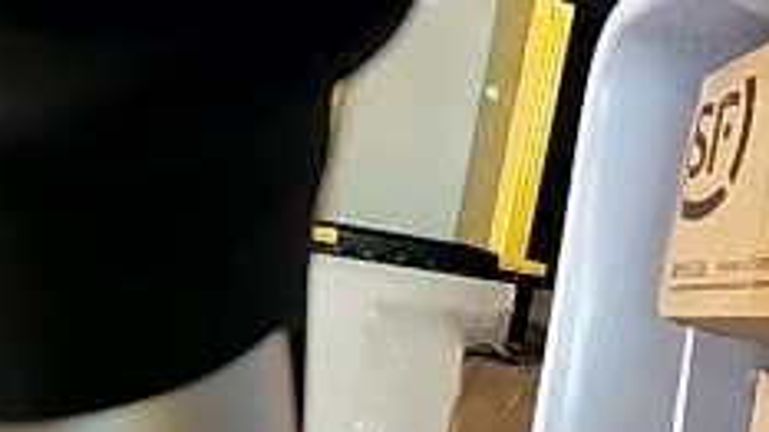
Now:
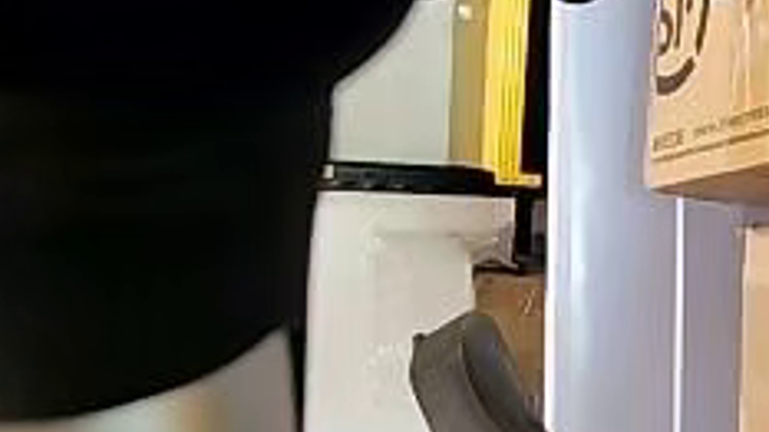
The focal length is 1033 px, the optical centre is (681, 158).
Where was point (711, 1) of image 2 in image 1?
[750, 127]
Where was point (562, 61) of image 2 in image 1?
[587, 168]
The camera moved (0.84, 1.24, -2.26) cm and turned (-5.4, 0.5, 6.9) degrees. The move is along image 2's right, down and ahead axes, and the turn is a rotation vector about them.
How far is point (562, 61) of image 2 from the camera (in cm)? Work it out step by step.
Match in image 1: (587, 168)
Lens distortion: small
Corrected for the turn = (587, 168) rotated by (5.4, -0.5, -6.9) degrees = (574, 82)
Disparity in y = 82 − 61 = 21 px
Pixels from centre = 82 − 158 = -76 px
Depth = (focal length × move down − pixels from centre × move ahead) / disparity = (1033 × 1.24 − (-76) × (-2.26)) / 21 = (1280.92 − 171.76) / 21 = 1109.16 / 21 = 52.8 cm
